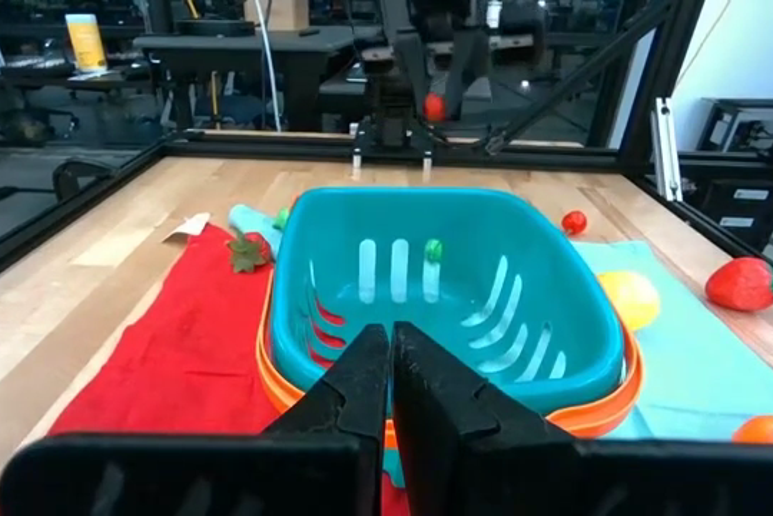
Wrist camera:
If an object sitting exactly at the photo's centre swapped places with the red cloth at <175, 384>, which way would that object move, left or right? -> left
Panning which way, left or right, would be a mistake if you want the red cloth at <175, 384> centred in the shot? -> right
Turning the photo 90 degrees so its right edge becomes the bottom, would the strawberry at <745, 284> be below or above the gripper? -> below
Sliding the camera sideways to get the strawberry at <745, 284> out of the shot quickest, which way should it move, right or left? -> left
